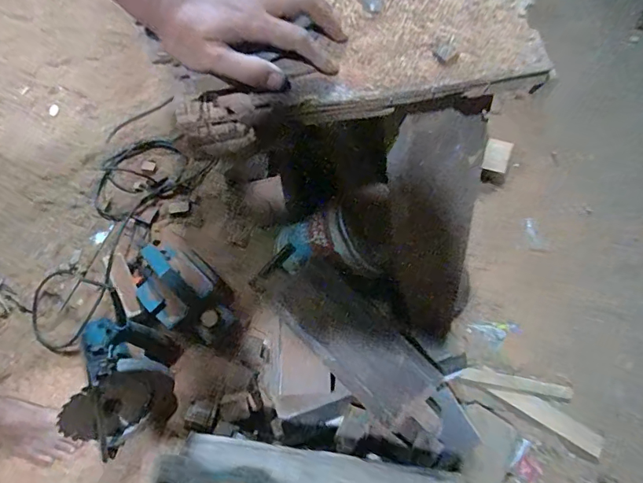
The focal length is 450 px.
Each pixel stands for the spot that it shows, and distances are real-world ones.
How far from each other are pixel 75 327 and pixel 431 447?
801 millimetres

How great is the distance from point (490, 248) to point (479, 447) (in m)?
0.544

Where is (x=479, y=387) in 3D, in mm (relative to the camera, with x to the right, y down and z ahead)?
(367, 339, 1055)

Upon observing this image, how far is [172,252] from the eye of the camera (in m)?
1.005

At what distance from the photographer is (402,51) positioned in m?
0.423

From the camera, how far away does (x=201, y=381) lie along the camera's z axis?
3.038 ft

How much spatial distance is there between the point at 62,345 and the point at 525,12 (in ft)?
3.481

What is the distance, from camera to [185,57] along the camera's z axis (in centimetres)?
38.4

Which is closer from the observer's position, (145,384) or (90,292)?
(145,384)

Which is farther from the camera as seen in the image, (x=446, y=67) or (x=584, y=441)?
(x=584, y=441)

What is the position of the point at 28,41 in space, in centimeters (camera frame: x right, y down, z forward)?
(-84.4, -57.7, 130.8)

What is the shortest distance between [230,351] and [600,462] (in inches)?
34.19

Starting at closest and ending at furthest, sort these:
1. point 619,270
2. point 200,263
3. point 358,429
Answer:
point 358,429
point 200,263
point 619,270

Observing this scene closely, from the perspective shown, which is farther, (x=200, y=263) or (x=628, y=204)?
(x=628, y=204)

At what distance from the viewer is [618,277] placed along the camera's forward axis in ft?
4.037

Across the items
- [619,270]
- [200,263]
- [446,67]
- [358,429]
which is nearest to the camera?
[446,67]

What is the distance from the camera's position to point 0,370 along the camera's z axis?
99.9 centimetres

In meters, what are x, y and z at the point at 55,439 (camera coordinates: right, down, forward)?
(-0.530, 0.394, 0.903)

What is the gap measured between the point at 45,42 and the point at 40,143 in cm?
34.4

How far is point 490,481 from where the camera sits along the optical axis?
0.920 m

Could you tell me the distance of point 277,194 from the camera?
41.30 inches

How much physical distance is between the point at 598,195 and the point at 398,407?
3.148 feet

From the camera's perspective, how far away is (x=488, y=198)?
131.3cm
